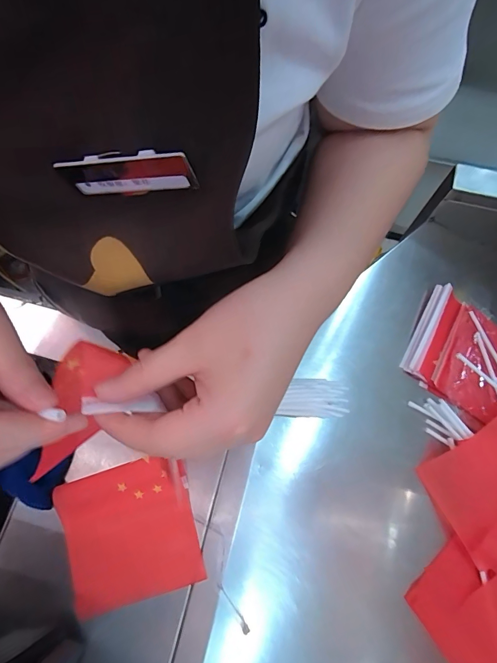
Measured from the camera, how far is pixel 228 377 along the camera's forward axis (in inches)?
6.70

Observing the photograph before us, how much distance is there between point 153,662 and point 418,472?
37.0 centimetres

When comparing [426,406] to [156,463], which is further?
[426,406]

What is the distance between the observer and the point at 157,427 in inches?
6.76

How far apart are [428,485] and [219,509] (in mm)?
271

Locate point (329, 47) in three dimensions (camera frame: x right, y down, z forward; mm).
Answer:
(37, -130, 169)

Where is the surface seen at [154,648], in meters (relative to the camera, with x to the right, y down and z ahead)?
(-0.101, 0.340, 0.397)

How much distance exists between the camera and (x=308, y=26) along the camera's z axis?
0.155m

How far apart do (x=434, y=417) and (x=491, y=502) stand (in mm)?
113

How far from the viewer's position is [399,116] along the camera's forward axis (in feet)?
0.771

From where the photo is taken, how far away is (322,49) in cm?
16.9

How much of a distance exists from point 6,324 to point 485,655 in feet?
1.982

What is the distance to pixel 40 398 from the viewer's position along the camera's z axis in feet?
0.581

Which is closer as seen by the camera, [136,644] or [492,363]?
[136,644]

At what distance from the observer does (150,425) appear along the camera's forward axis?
0.173 m

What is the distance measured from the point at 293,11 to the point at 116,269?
0.162 m

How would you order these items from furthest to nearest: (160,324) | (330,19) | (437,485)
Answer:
(437,485) → (160,324) → (330,19)

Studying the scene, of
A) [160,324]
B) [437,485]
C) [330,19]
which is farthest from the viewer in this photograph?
[437,485]

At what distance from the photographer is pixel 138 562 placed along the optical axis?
0.387m

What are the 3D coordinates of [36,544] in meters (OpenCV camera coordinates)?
(-0.237, 0.238, 0.415)

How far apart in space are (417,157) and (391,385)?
12.19 inches

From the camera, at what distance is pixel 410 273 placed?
0.537 m

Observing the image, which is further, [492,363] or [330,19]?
[492,363]
